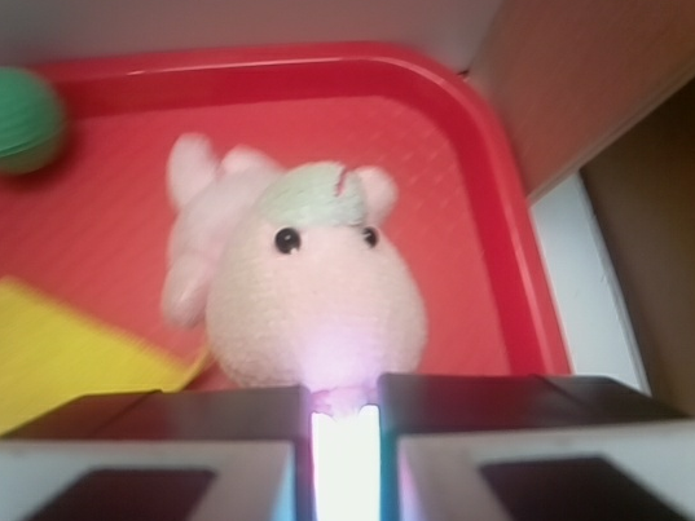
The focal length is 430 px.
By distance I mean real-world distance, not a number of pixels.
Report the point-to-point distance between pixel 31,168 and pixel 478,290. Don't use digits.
eighteen centimetres
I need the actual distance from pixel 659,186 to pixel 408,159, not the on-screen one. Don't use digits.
ten centimetres
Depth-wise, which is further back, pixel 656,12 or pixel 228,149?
pixel 228,149
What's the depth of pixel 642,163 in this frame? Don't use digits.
seventeen centimetres
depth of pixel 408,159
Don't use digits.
nineteen centimetres
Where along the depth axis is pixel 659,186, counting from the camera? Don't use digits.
sixteen centimetres
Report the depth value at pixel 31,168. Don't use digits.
fifteen centimetres
